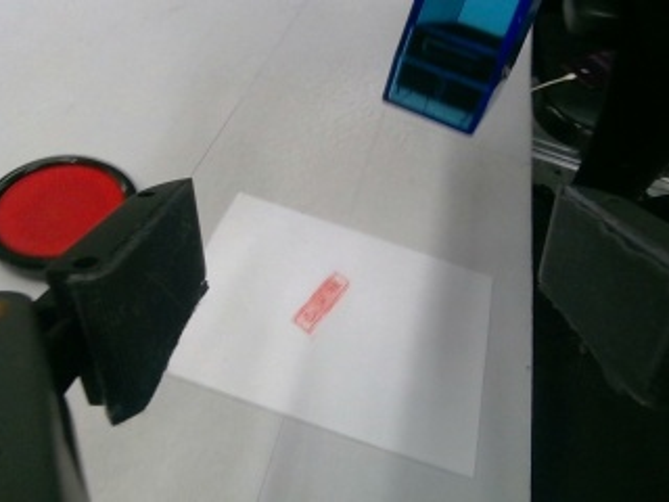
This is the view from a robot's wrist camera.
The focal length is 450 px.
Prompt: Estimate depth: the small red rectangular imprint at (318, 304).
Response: approximately 221 millimetres

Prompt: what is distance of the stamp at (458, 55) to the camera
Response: approximately 123 millimetres

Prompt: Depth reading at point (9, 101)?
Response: approximately 262 millimetres

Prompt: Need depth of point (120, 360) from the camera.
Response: approximately 77 millimetres

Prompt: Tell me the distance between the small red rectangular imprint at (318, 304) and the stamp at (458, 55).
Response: approximately 133 millimetres

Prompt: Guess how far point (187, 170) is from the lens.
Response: approximately 254 millimetres

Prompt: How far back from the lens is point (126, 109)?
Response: approximately 274 millimetres

